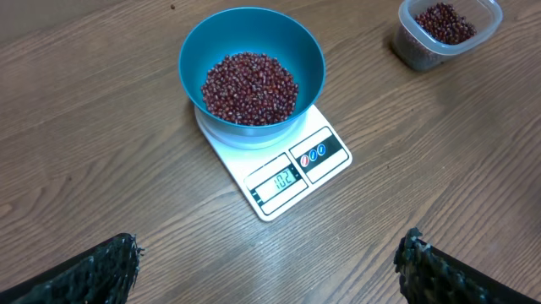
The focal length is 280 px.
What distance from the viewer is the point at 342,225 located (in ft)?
1.17

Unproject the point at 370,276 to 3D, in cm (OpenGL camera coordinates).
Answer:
(12.3, -15.3, -33.7)

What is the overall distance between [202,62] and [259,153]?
0.448 ft

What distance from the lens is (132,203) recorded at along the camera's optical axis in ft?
1.12

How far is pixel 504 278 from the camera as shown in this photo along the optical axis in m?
0.35

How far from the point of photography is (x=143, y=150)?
366 millimetres

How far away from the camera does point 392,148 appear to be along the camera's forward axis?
40.5 cm

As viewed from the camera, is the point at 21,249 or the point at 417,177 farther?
the point at 417,177

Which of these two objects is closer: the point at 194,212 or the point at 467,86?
the point at 194,212

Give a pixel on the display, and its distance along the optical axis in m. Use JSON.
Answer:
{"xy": [279, 179], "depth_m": 0.351}

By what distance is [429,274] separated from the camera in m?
0.08

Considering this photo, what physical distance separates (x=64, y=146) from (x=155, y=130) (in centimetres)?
11.6

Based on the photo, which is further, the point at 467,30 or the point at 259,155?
the point at 467,30

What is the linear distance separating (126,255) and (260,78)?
0.988 feet

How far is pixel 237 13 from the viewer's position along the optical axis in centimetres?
33.9

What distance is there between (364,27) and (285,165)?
1.021ft

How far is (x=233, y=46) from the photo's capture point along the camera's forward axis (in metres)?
0.37

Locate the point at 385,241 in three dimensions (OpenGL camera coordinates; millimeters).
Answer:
(148, -114, -354)
